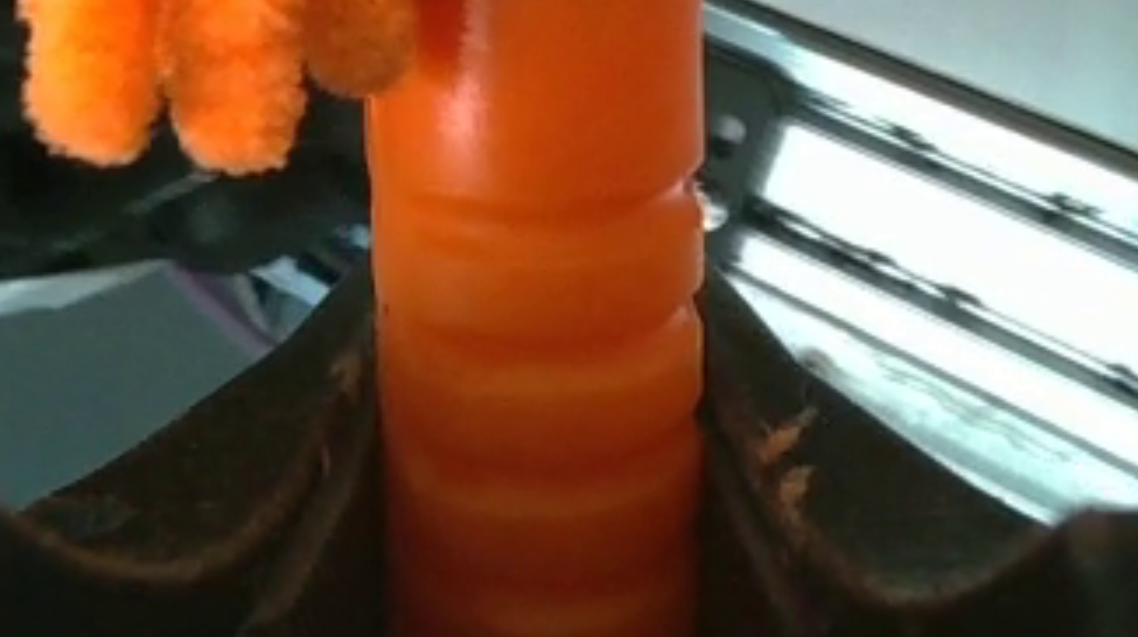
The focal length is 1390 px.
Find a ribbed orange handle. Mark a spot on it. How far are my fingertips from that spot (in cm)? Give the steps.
Where the fingertips would meet: at (552, 275), depth ≈ 14.9 cm
Ribbed orange handle: at (537, 152), depth ≈ 9.3 cm
Ahead = object depth - fingertip depth = 9.3 - 14.9 = -5.6 cm
Right of the fingertips ≈ 0.0 cm
Down from the fingertips ≈ -1.5 cm
Distance = √(ahead² + right² + down²) = √((-5.6)² + 0.0² + (-1.5)²) = 5.8 cm
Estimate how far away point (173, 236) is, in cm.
25.5
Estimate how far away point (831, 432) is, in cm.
9.4
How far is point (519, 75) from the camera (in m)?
0.092
